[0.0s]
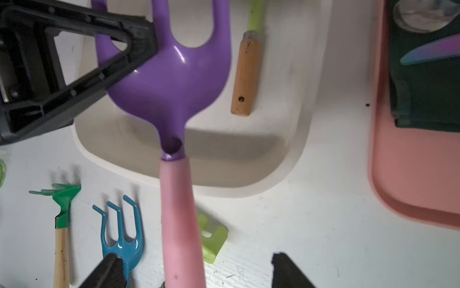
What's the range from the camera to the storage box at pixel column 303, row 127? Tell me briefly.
About 188 millimetres.

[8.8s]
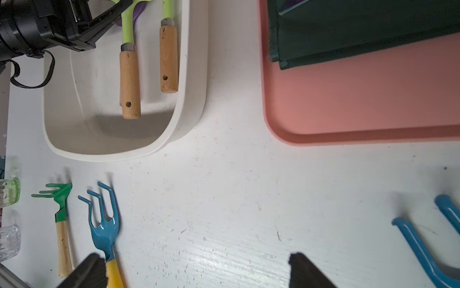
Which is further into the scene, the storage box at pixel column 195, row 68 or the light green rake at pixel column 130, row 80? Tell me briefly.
The light green rake.

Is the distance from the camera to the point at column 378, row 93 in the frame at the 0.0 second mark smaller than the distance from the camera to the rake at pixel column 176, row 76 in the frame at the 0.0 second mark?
no

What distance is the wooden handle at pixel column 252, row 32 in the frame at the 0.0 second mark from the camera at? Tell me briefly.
Somewhere near 266 millimetres.

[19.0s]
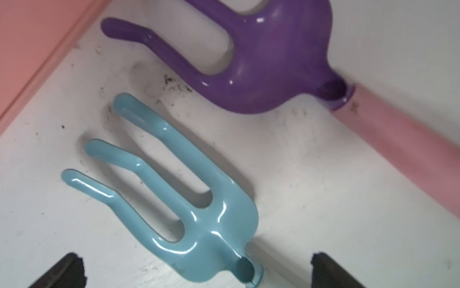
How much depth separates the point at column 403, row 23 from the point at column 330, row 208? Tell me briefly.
24 millimetres.

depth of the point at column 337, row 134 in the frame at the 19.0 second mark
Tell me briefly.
Around 134 millimetres.

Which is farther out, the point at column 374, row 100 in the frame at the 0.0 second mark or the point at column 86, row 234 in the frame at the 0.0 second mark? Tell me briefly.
The point at column 86, row 234 in the frame at the 0.0 second mark, by depth.

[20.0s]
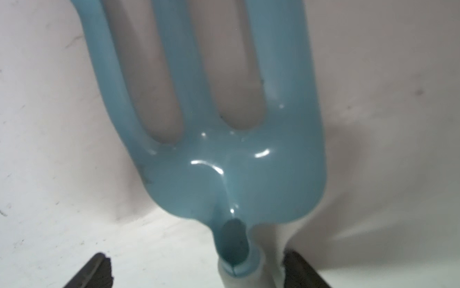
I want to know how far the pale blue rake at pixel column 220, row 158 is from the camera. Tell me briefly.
The depth is 78 millimetres.

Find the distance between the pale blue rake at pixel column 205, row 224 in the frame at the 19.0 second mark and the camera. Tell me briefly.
I'd say 140 millimetres.

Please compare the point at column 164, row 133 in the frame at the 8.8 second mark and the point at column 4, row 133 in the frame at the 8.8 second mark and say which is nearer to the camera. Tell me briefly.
The point at column 164, row 133 in the frame at the 8.8 second mark is closest.

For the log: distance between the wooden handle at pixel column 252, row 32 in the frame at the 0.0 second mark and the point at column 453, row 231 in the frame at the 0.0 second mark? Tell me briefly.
Approximately 243 millimetres.

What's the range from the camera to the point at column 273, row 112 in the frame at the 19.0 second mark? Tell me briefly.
Approximately 131 millimetres.

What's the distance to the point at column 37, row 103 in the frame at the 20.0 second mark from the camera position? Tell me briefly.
Its depth is about 79 millimetres.

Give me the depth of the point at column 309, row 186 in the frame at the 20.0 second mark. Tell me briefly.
It's about 82 millimetres away.

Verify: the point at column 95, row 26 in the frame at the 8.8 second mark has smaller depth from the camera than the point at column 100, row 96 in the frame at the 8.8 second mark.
yes

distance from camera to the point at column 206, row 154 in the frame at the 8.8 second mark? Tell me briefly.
290 millimetres from the camera.

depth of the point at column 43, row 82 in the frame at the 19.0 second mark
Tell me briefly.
Its depth is about 120 millimetres.

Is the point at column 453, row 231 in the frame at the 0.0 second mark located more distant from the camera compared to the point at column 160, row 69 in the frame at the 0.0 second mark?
yes

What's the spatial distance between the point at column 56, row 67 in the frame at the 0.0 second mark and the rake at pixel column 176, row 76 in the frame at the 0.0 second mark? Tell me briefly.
Looks like 61 millimetres.

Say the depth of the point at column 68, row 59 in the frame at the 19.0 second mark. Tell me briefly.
Approximately 118 millimetres.

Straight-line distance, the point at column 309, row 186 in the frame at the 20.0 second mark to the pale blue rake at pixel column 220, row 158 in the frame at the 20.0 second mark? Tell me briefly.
Best guess: 30 millimetres.

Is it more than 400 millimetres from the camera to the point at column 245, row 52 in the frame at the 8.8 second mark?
no

